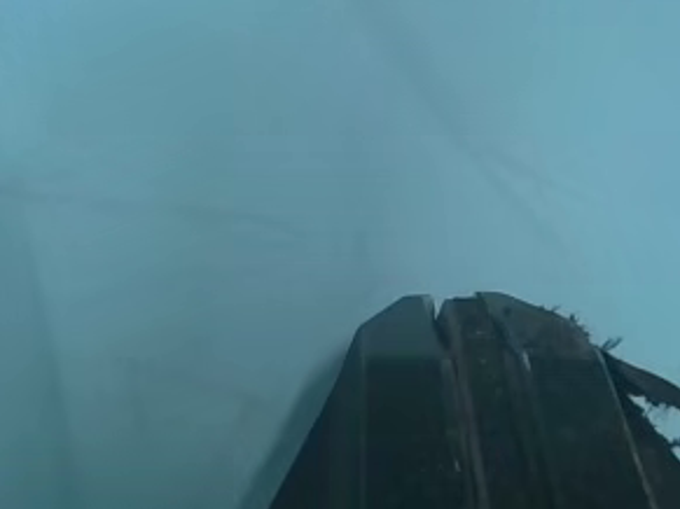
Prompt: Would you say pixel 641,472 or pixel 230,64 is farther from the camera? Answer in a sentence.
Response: Measured from the camera, the farther of pixel 641,472 and pixel 230,64 is pixel 230,64.

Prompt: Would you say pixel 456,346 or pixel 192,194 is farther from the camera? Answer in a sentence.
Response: Measured from the camera, the farther of pixel 456,346 and pixel 192,194 is pixel 192,194.

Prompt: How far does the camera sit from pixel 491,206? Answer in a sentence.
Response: The z-distance from the camera to pixel 491,206 is 104mm.

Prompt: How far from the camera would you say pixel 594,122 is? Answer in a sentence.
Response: Pixel 594,122 has a depth from the camera of 107mm.

